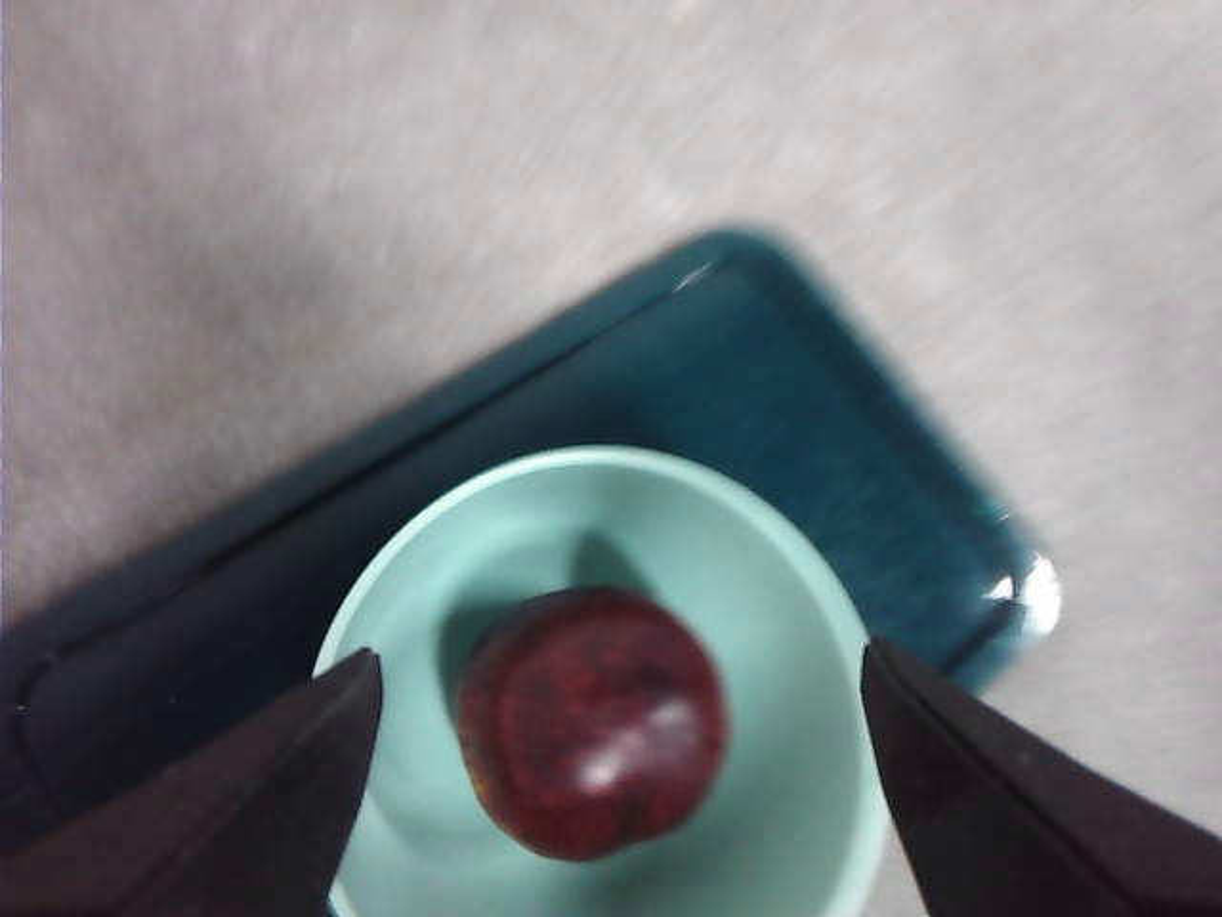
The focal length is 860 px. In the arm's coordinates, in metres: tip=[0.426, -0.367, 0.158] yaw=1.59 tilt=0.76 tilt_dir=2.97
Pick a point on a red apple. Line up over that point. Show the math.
Red apple: at (592, 707)
Spot straight below the gripper: (572, 720)
Offset right in the image ≈ 0.005 m
Offset up in the image ≈ 0.002 m
Image right, in the arm's axes = (cos(yaw), sin(yaw)) = (cos(1.59), sin(1.59)) = (-0.019, 1.000)
Image up, in the arm's axes = (-sin(yaw), cos(yaw)) = (-1.000, -0.019)
Move = offset right × image right + offset up × image up = 0.005 × (-0.019, 1.000) + 0.002 × (-1.000, -0.019) = (-0.002, 0.005) m
Goal = tip + move = (0.426, -0.367) + (-0.002, 0.005) = (0.424, -0.362) m
Distance to move = √((-0.002)² + 0.005²) = 0.005 m
Lined up to begin with (within 0.02 m)? 0.005 < 0.02, so yes
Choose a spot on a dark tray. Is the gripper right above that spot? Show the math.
Dark tray: at (711, 358)
Spot straight below the gripper: (572, 720)
Offset right in the image ≈ 0.047 m
Offset up in the image ≈ 0.115 m
Image right, in the arm's axes = (cos(yaw), sin(yaw)) = (cos(1.59), sin(1.59)) = (-0.019, 1.000)
Image up, in the arm's axes = (-sin(yaw), cos(yaw)) = (-1.000, -0.019)
Move = offset right × image right + offset up × image up = 0.047 × (-0.019, 1.000) + 0.115 × (-1.000, -0.019) = (-0.116, 0.045) m
Goal = tip + move = (0.426, -0.367) + (-0.116, 0.045) = (0.310, -0.322) m
Distance to move = √((-0.116)² + 0.045²) = 0.124 m
Lined up (within 0.02 m)? 0.124 ≥ 0.02, so no
